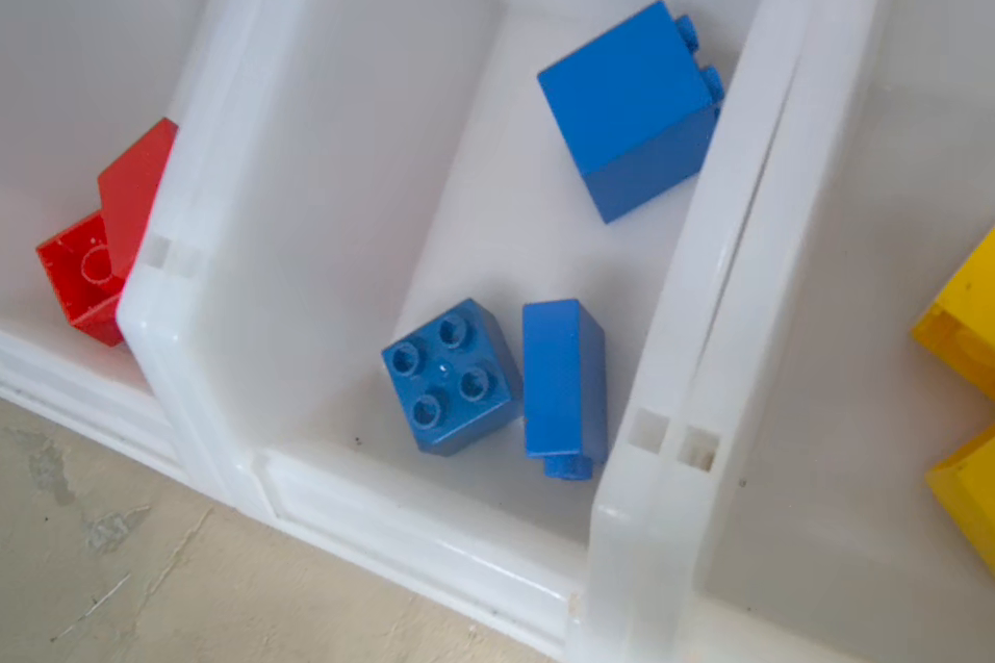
[request] Treating the image as a 2D array with row 0 at the bottom, is the blue lego at <632, 97> in a lower-numbered row than the blue brick at <562, 335>?
[A] no
[B] yes
[reply] A
[request] If pixels are streamed from the bottom row upward, does the blue lego at <632, 97> arrive after the blue brick at <562, 335>?
[A] no
[B] yes
[reply] B
